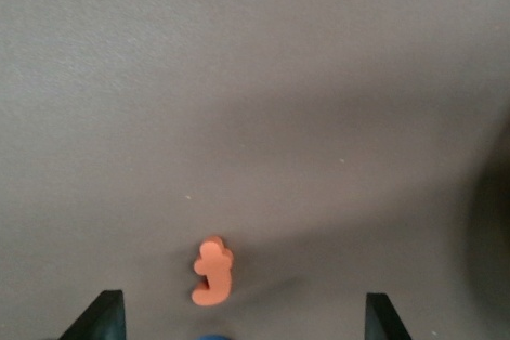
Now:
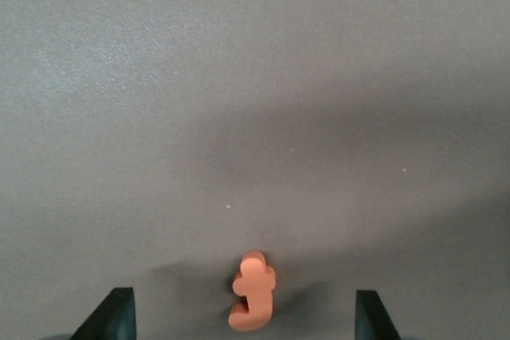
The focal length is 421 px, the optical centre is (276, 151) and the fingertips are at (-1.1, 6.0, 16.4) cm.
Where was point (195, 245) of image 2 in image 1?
[160, 232]
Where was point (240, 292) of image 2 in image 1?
[201, 272]
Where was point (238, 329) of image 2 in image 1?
[201, 304]
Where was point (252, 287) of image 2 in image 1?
[212, 267]
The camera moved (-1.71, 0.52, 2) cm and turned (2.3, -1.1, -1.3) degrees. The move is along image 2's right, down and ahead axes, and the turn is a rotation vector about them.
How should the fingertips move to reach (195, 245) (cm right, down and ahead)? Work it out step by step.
Same point in image 1: (160, 232)
Lens distortion: small
Corrected for the turn = (160, 232) rotated by (-2.3, 1.1, 1.3) degrees = (166, 247)
Disparity in x = 166 - 195 = -29 px
Pixels from centre = 166 - 276 = -110 px
Depth = (focal length × move right - pixels from centre × move ahead) / disparity = (421 × (-1.71) - (-110) × 2) / (-29) = (-719.91 - (-220)) / (-29) = -499.91 / (-29) = 17.2 cm
Right of the camera = (x - centre x) × depth / focal length = (195 - 276) × 17.2 / 421 = -3.3 cm
Down from the camera = (y - centre y) × depth / focal length = (245 - 151) × 17.2 / 421 = 3.8 cm
Offset = (right, down, depth) - fingertips = (-3.3, 3.8, 17.2) - (-1.1, 6.0, 16.4) = (-2.2, -2.2, 0.8) cm
Between the fingers? no
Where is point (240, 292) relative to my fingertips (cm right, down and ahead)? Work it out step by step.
Same point in image 1: (201, 272)
Lens distortion: small
Corrected for the turn = (201, 272) rotated by (-2.3, 1.1, 1.3) degrees = (205, 288)
Disparity in x = 205 - 240 = -35 px
Pixels from centre = 205 - 276 = -71 px
Depth = (focal length × move right - pixels from centre × move ahead) / disparity = (421 × (-1.71) - (-71) × 2) / (-35) = (-719.91 - (-142)) / (-35) = -577.91 / (-35) = 16.5 cm
Right of the camera = (x - centre x) × depth / focal length = (240 - 276) × 16.5 / 421 = -1.4 cm
Down from the camera = (y - centre y) × depth / focal length = (292 - 151) × 16.5 / 421 = 5.5 cm
Offset = (right, down, depth) - fingertips = (-1.4, 5.5, 16.5) - (-1.1, 6.0, 16.4) = (-0.3, -0.5, 0.1) cm
Between the fingers? yes
